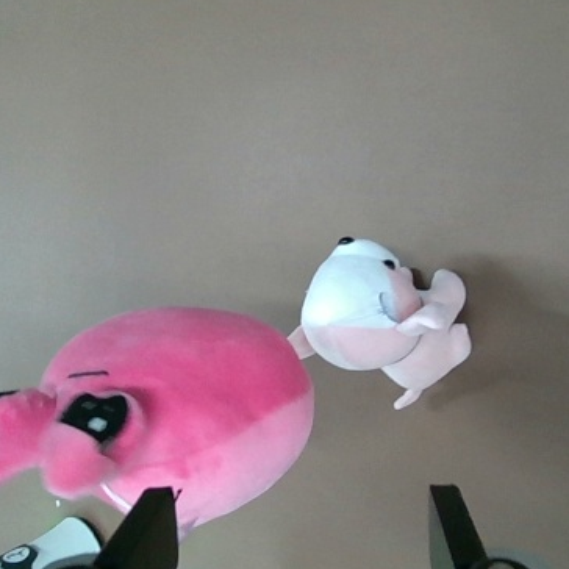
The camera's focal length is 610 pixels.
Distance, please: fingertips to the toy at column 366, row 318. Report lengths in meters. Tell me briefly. 0.323m in a straight line.
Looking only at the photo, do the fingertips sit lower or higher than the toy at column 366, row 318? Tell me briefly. The fingertips are lower in the photo.
